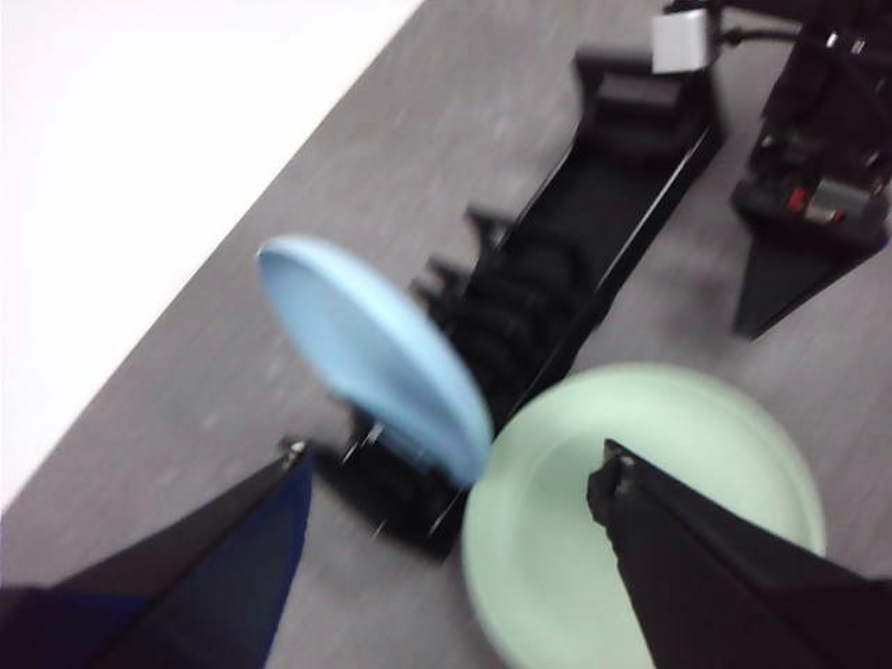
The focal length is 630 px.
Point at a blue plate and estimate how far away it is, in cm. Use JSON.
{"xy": [370, 356], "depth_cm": 46.6}
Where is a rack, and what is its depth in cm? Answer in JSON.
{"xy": [613, 209], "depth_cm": 51.4}
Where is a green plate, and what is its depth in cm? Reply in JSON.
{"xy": [565, 558], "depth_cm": 40.5}
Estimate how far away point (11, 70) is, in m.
0.58
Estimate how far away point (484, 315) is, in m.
0.45
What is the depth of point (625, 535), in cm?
11.7
